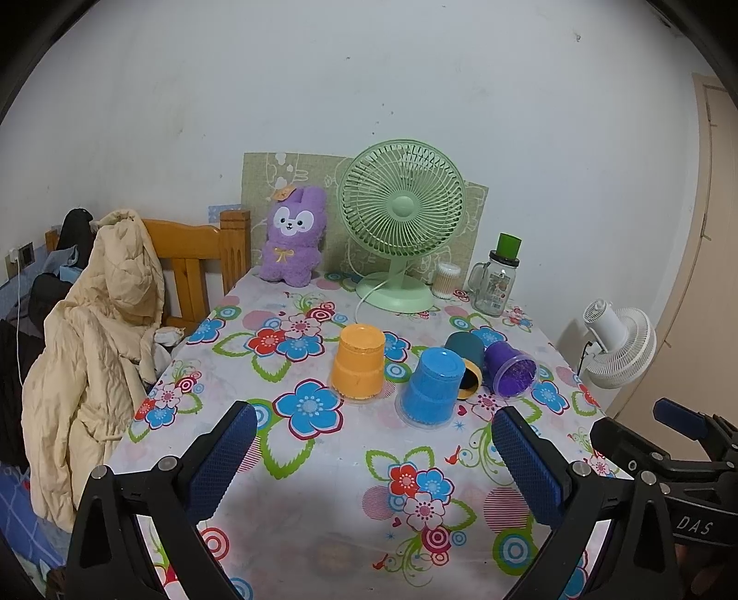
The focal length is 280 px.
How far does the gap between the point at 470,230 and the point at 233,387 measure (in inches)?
24.64

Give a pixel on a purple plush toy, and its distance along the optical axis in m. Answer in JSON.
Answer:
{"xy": [293, 236], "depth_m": 0.555}

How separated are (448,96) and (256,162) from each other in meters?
0.476

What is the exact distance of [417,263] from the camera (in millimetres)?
701

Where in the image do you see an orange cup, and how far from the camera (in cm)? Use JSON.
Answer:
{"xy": [359, 361], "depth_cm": 31.4}

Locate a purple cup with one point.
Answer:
(511, 368)

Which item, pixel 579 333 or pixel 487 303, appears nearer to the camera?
pixel 487 303

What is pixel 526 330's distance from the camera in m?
0.589

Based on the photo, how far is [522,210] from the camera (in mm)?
630

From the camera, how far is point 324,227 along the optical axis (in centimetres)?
58.8

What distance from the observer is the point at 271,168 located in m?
0.563

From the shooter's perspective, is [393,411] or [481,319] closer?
[393,411]

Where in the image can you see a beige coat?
(102, 333)

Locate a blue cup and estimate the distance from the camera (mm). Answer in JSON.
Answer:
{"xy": [432, 390], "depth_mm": 291}

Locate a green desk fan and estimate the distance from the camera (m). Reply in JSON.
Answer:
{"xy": [401, 222], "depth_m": 0.439}

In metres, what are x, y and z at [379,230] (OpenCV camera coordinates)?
(0.012, -0.154, 0.456)

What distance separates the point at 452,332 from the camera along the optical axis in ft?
1.740

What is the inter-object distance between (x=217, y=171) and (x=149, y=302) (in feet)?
1.263

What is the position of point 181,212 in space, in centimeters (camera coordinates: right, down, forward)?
(-50.2, -29.2, 58.4)

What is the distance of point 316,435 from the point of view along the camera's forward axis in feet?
0.947

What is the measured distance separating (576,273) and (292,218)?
0.840 metres

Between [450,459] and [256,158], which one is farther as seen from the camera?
[256,158]

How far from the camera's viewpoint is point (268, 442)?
0.879 feet
